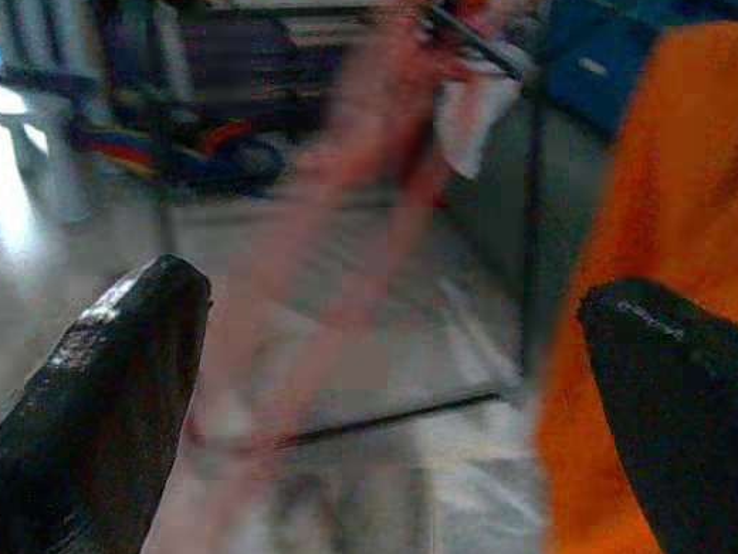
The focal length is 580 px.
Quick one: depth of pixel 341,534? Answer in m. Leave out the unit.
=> 0.812
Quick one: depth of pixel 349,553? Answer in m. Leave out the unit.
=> 0.795
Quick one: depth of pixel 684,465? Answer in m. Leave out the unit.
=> 0.075
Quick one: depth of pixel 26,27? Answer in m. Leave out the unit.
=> 1.216
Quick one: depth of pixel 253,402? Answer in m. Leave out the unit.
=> 0.948
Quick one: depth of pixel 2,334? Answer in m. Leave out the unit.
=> 0.997
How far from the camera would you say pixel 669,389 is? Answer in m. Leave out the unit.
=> 0.078
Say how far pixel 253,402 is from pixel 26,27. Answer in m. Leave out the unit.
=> 0.969
